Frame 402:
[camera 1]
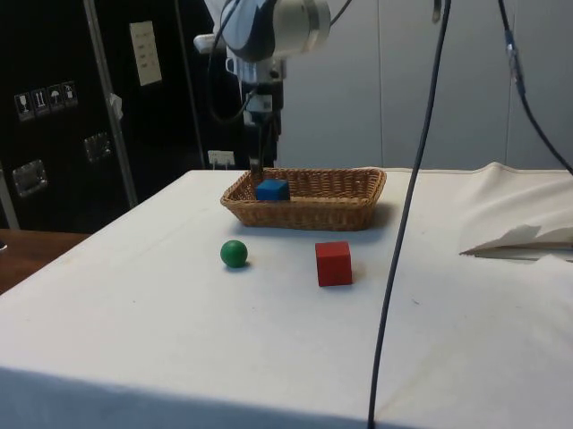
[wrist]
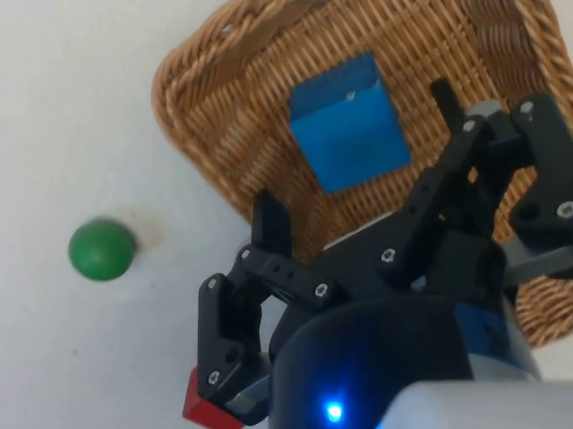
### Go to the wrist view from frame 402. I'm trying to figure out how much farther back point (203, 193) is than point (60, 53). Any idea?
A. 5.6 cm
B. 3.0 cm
A

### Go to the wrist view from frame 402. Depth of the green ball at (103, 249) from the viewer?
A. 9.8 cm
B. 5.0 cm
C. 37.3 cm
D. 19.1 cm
C

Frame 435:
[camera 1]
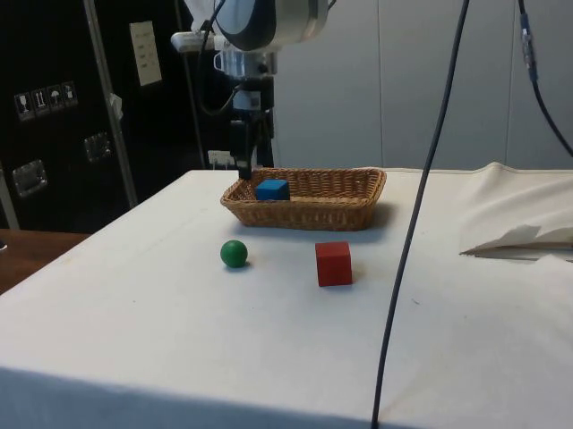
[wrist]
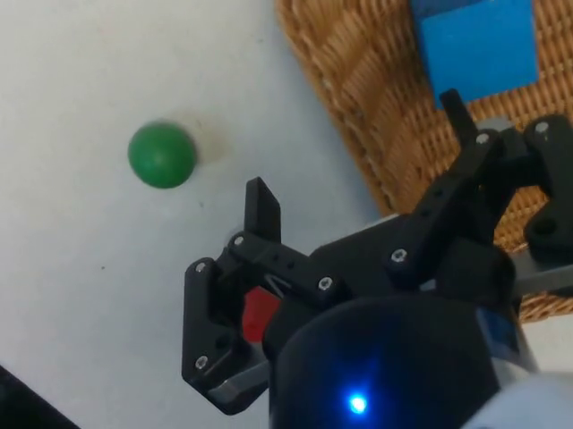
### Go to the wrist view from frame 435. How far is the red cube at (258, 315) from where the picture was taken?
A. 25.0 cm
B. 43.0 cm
B

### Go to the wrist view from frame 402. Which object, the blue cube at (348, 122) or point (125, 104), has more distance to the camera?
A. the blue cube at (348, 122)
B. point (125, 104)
B

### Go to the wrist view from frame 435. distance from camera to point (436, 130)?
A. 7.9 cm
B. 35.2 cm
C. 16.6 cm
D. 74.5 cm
B

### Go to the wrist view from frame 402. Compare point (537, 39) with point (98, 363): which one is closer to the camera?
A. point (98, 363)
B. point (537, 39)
B

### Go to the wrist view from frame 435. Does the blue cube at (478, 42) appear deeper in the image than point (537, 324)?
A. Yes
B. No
B

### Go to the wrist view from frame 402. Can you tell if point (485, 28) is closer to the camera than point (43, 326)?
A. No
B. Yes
B

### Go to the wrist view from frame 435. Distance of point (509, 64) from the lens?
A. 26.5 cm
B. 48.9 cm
A

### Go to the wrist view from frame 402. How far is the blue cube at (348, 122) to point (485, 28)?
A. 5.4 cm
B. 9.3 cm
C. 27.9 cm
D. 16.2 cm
B

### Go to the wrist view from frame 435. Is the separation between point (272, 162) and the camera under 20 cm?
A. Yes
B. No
B

